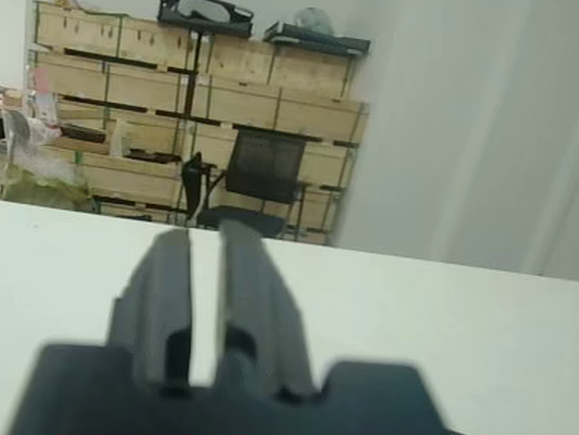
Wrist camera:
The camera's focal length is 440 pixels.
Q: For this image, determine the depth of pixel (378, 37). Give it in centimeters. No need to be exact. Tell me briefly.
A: Pixel (378, 37) has a depth from the camera of 255cm.
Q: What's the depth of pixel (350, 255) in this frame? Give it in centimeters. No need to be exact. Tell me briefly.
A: Pixel (350, 255) has a depth from the camera of 66cm.
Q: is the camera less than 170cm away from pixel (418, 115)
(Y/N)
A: N.
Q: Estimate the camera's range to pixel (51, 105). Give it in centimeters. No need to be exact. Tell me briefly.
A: Pixel (51, 105) has a depth from the camera of 244cm.
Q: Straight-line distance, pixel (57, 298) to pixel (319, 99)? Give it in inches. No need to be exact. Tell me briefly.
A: Measured point to point, pixel (57, 298) and pixel (319, 99) are 96in apart.
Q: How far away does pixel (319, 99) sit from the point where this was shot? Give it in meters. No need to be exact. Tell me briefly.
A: Pixel (319, 99) is at a depth of 2.62m.
